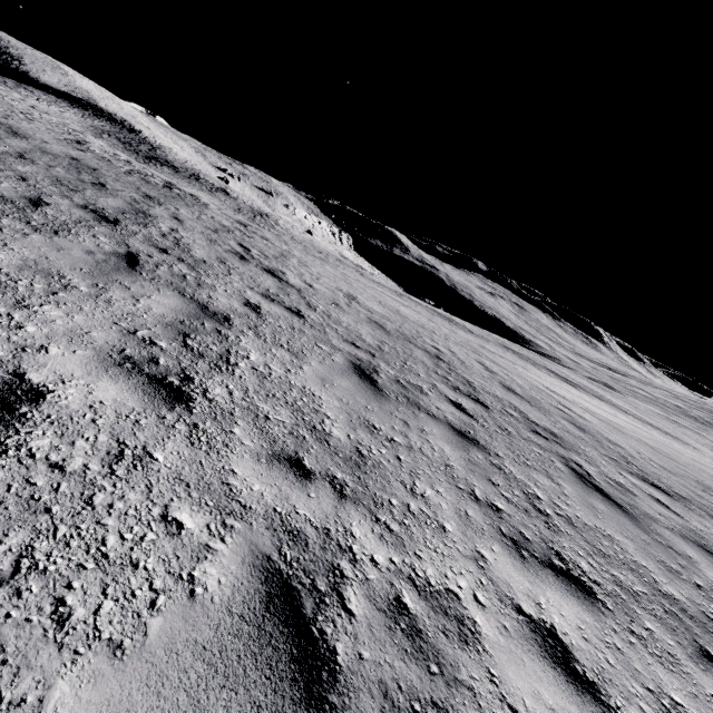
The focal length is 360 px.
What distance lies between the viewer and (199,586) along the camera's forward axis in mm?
1841

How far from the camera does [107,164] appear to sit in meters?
12.8

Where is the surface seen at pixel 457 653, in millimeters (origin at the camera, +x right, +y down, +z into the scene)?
(605, 1783, 2141)

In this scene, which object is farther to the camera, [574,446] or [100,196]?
[100,196]

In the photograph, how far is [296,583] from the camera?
2094mm

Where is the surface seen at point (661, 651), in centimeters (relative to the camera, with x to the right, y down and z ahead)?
(256, 247, 299)

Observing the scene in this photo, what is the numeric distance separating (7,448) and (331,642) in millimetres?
2126

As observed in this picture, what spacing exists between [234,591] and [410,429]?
3.13 m

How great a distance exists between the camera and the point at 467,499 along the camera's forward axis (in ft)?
12.4

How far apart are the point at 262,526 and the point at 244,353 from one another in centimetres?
261

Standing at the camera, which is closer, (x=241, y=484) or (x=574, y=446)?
(x=241, y=484)

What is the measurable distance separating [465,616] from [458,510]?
3.86ft

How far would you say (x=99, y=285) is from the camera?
4.45 metres

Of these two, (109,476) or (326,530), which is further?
(326,530)

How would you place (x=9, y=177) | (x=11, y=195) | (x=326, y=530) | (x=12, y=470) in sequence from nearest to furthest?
(x=12, y=470), (x=326, y=530), (x=11, y=195), (x=9, y=177)

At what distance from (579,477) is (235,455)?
5693 mm

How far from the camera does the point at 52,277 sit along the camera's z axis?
13.5 feet

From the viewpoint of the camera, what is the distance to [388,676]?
1.85m

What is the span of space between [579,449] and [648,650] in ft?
16.3

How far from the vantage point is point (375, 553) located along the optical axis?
258 cm

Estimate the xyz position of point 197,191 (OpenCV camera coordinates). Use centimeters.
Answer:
(-2413, -2515, 5419)

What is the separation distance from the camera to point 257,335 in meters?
5.25

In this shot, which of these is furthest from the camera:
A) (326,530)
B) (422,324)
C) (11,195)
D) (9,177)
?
(422,324)
